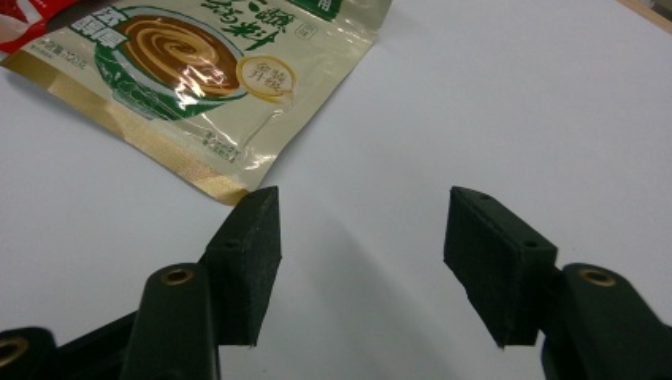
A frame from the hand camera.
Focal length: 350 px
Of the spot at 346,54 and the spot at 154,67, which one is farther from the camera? The spot at 346,54.
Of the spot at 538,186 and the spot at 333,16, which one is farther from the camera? The spot at 333,16.
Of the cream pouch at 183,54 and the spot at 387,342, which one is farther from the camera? The cream pouch at 183,54.
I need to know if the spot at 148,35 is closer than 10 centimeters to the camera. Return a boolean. False
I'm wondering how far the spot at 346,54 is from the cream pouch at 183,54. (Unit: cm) 8.8 centimeters.
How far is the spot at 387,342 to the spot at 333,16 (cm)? 18.2 centimeters.
